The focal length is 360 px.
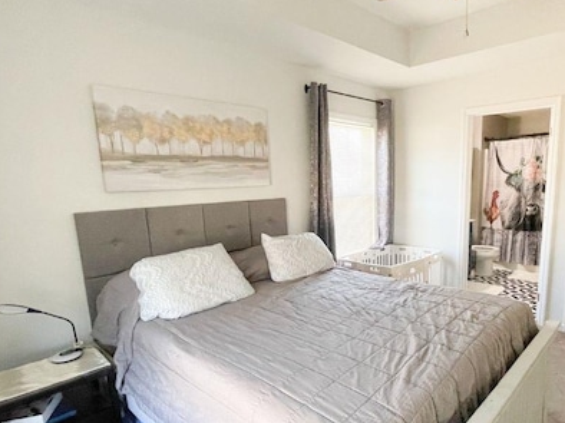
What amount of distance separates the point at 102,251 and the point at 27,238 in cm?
35

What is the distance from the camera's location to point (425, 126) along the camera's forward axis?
3.77 meters

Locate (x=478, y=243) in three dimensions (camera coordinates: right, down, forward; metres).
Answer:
(3.13, 0.50, 5.26)

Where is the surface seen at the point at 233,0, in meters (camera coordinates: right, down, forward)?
(-0.23, -1.11, 2.10)

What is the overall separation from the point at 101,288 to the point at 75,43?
138cm

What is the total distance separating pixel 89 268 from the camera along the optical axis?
2.30 metres

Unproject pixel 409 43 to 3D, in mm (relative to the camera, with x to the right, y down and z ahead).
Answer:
(1125, -1434, 3101)

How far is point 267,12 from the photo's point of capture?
2.21 metres

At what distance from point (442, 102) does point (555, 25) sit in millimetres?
1353

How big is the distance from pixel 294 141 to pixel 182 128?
100 centimetres

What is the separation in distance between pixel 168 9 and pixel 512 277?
4956mm

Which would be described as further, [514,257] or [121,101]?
[514,257]

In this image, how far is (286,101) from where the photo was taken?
10.4 feet

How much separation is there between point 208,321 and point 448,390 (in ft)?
4.04

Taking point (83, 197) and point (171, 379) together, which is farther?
point (83, 197)

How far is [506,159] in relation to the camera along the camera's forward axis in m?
4.90

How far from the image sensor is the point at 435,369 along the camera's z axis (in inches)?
48.3

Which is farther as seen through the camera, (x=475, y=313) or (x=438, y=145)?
(x=438, y=145)

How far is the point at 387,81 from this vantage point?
142 inches

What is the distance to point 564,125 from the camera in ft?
9.12

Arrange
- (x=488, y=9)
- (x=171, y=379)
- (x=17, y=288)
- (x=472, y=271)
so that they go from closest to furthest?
1. (x=171, y=379)
2. (x=17, y=288)
3. (x=488, y=9)
4. (x=472, y=271)

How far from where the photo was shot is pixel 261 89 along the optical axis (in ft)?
9.88

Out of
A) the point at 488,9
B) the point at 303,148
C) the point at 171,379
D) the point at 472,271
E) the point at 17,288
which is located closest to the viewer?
the point at 171,379
